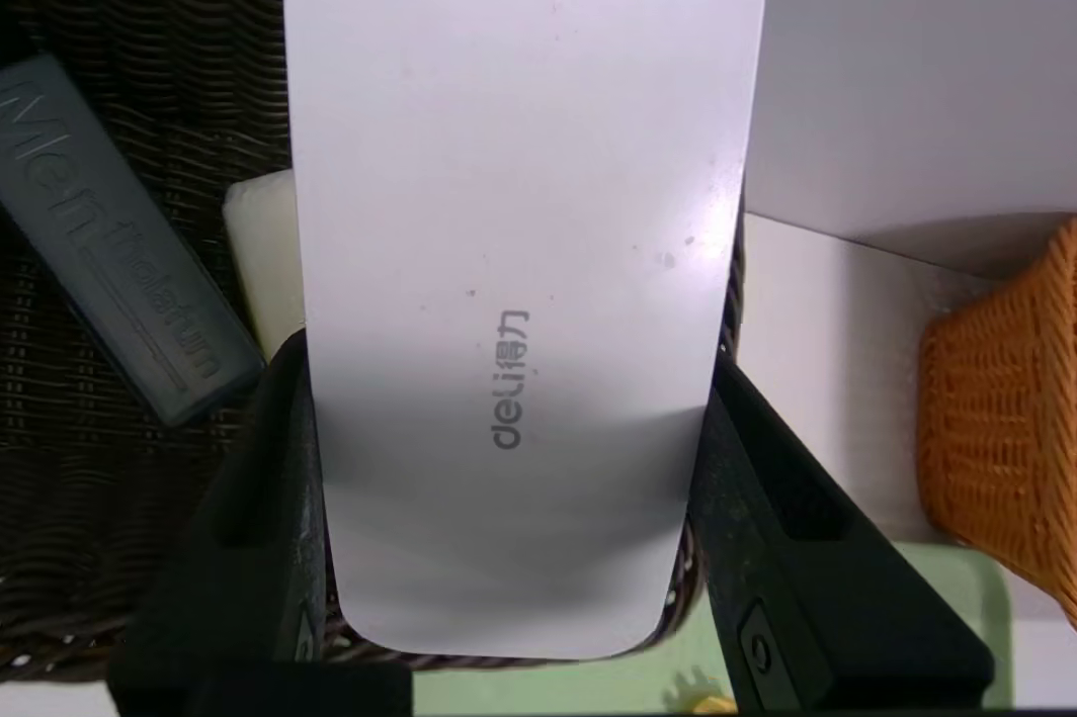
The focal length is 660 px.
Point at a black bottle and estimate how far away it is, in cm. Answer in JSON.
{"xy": [95, 243], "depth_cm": 17.3}
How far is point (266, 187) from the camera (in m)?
0.24
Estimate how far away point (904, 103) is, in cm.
24.9
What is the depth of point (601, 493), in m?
0.10
